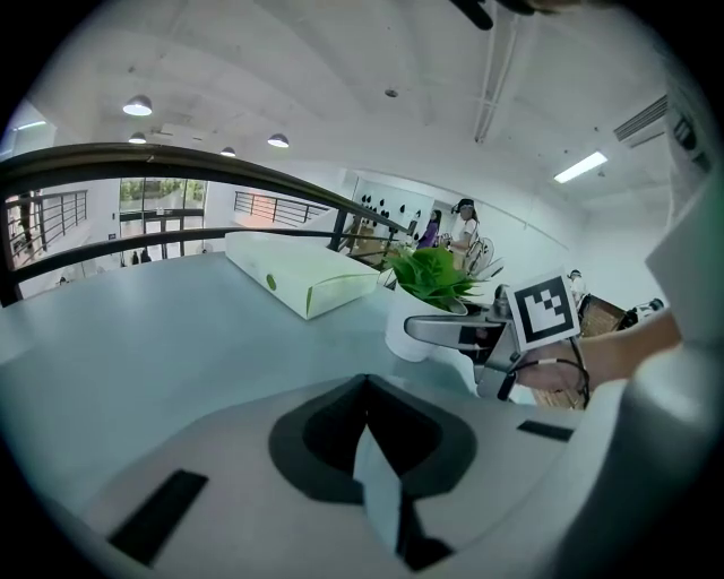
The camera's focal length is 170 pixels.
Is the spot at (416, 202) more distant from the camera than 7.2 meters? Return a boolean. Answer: false
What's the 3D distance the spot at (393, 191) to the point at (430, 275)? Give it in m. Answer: Roughly 6.14 meters in a straight line.
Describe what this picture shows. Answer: A fisheye view from a gripper shows a table with a white box and a green plant in a white pot, next to another gripper bearing a square tag, in a bright white room with railings and people in the background.
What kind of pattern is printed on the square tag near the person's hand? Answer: A black-and-white blocky marker pattern
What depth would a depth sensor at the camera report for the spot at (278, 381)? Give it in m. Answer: I'd estimate 0.15 meters.
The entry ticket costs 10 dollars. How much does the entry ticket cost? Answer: 10 dollars
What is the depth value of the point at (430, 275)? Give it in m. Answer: 0.22 meters, roughly.
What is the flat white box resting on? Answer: The flat white box is resting on the pale blue-grey tabletop.
